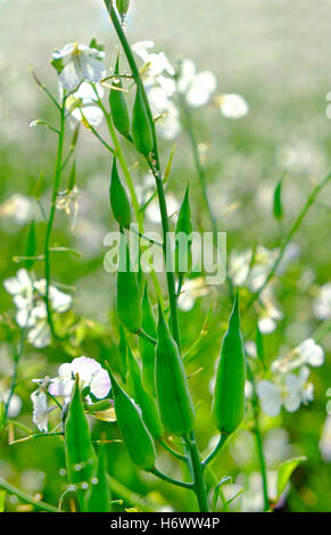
| the green seed pod near column 230, row 377 maximum length | 0.05 meters. |
| the green seed pod near column 230, row 377 - width | 0.01 meters. |
| measured depth of the green stem near column 51, row 219 | 0.37 meters. |
